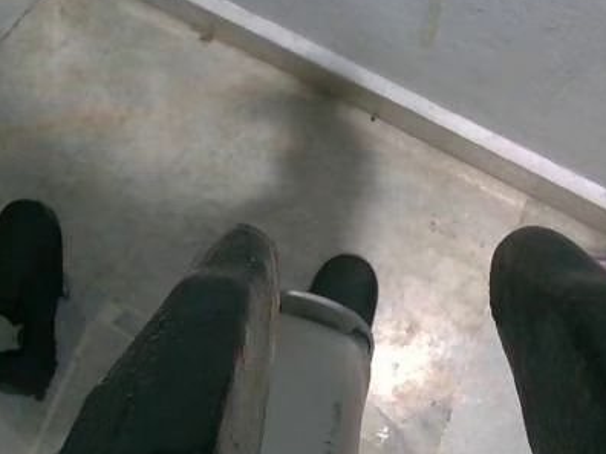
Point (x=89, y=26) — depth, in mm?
About 662 mm
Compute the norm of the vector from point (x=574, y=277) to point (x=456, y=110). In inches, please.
About 17.9 in
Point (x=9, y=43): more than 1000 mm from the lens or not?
Nope
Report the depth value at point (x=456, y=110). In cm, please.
About 50.9 cm
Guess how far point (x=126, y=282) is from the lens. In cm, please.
About 63.8 cm
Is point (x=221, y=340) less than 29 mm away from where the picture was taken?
Nope
